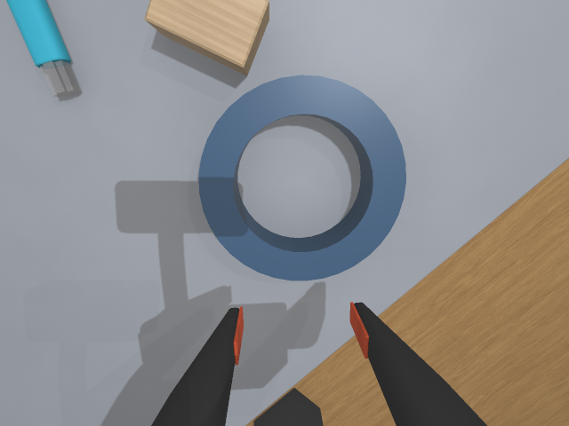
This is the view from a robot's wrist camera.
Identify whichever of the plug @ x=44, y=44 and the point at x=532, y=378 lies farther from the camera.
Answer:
The point at x=532, y=378 is further.
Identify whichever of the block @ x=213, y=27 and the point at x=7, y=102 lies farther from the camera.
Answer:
The point at x=7, y=102 is further.
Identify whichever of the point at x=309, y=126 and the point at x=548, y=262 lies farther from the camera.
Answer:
The point at x=548, y=262 is further.
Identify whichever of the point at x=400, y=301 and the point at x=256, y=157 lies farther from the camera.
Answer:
The point at x=400, y=301 is further.
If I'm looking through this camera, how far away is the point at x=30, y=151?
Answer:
Around 7.1 inches.
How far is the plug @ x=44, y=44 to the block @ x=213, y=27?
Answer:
approx 3.5 inches
